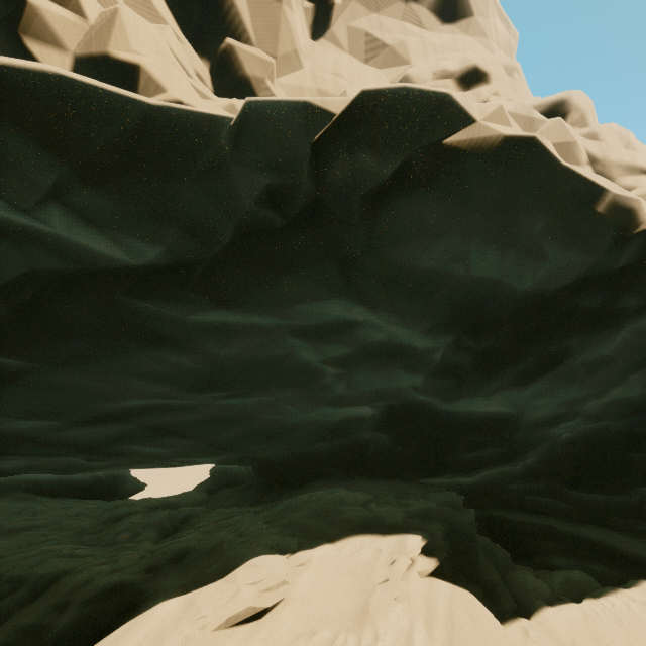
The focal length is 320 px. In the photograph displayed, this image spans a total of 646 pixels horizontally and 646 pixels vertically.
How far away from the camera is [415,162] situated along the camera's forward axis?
3.88 meters

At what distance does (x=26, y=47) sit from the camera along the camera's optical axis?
8.29 m

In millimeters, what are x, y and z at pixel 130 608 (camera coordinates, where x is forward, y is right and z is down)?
(4883, -2907, 4311)

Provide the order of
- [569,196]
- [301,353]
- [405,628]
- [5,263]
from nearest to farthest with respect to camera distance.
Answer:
[405,628] < [5,263] < [569,196] < [301,353]

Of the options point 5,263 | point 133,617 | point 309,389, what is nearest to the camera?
point 5,263

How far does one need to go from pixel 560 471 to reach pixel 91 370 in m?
14.1

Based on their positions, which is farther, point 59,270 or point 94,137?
point 59,270

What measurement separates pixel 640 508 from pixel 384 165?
626 inches

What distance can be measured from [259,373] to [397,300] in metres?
3.16

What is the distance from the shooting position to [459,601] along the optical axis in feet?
16.6

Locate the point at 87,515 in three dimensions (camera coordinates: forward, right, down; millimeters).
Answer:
(9969, -7274, 5935)

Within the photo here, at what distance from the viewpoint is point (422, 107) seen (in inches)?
141

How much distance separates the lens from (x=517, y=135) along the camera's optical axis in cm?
412

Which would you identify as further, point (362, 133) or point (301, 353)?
point (301, 353)

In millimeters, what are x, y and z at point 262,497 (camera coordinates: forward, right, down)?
(10977, -2041, 5917)

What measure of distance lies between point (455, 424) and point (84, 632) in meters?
8.87

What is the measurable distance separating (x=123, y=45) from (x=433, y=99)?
950 centimetres

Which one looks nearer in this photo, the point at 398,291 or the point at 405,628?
the point at 405,628

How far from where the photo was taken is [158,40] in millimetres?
9203

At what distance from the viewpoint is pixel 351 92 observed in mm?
3887

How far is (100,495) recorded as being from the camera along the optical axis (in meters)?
15.0

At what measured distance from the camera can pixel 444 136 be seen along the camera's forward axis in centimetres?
385

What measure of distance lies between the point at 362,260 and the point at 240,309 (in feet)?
6.27
